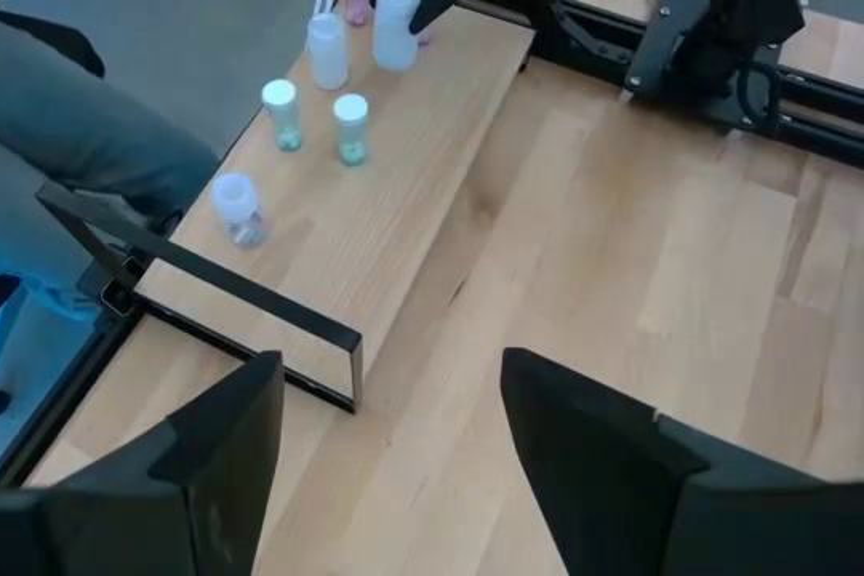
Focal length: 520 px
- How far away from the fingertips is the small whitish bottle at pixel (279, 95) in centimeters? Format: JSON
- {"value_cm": 34.6}
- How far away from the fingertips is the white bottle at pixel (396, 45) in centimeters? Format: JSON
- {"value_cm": 33.1}
